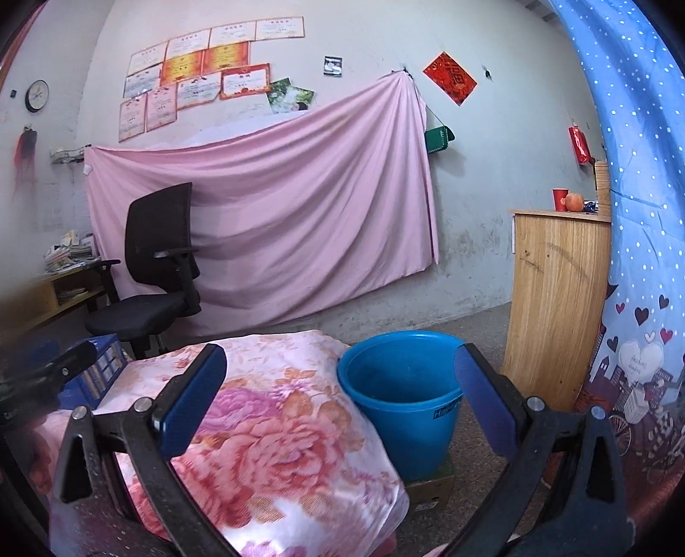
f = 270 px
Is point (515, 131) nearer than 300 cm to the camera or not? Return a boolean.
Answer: true
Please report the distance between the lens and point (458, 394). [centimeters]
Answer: approx. 36.2 cm
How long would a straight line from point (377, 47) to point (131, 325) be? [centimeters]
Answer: approx. 186.8 cm
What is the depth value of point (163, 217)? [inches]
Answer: approx. 39.1 in
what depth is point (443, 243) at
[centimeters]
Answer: approx. 148.0 cm
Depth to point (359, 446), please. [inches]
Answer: approx. 11.4 in
